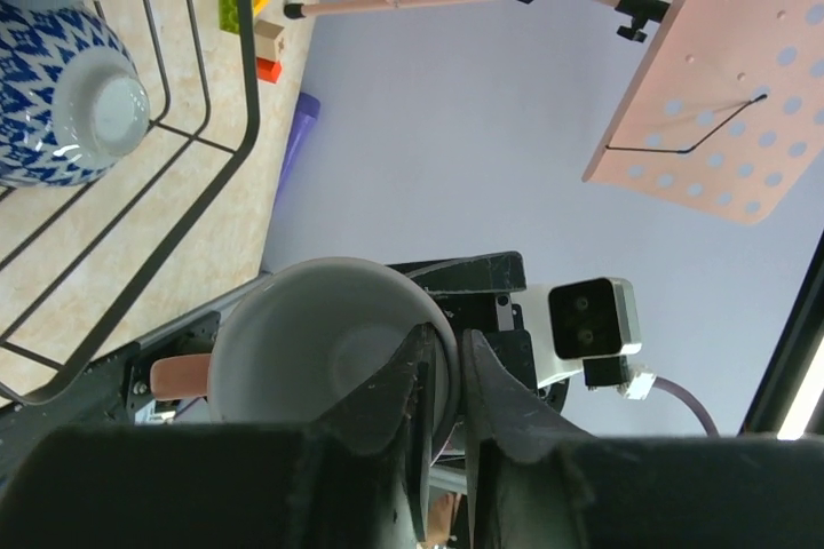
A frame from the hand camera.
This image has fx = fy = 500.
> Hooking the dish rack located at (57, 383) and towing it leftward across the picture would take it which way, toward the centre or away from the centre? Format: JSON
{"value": "away from the centre"}
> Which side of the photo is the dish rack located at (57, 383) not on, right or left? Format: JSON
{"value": "right"}
